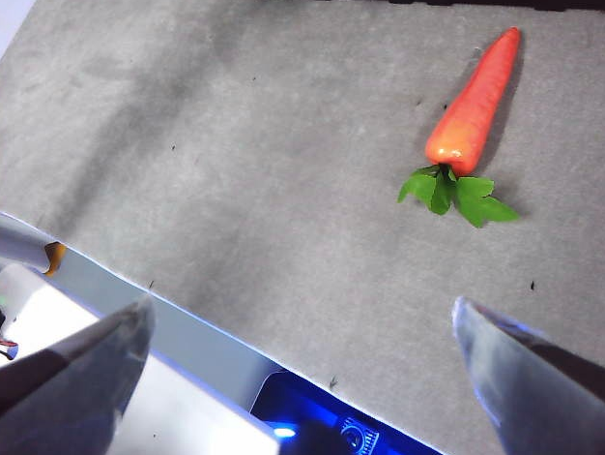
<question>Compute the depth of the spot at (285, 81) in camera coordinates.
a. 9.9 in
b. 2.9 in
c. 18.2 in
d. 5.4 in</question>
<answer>c</answer>
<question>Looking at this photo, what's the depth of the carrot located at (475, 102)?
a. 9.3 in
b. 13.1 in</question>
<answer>b</answer>
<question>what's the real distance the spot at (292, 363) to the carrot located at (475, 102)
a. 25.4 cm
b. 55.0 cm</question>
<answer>a</answer>
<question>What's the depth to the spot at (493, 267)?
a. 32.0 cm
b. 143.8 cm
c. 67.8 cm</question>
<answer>a</answer>
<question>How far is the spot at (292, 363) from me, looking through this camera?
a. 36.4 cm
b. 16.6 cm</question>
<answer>a</answer>
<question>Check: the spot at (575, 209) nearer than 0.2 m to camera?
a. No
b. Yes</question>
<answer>a</answer>
